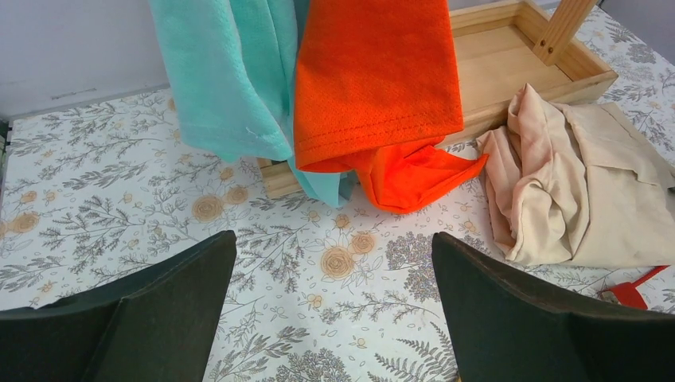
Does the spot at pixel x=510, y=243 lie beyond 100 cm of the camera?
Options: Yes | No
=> No
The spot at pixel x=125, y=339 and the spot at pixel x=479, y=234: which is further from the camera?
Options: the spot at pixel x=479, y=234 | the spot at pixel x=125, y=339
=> the spot at pixel x=479, y=234
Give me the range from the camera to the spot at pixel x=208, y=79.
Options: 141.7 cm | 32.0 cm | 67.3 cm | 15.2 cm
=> 15.2 cm
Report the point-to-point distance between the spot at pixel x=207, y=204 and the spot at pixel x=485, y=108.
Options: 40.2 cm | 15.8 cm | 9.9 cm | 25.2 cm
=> 40.2 cm
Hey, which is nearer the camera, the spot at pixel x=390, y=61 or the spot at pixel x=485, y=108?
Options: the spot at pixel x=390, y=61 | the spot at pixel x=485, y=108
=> the spot at pixel x=390, y=61
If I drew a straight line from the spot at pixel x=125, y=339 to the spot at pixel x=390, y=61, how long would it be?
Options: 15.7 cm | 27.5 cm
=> 15.7 cm
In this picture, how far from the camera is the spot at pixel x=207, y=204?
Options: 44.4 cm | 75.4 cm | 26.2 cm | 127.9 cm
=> 44.4 cm
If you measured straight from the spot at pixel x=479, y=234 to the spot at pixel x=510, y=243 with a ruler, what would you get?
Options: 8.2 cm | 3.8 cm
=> 3.8 cm
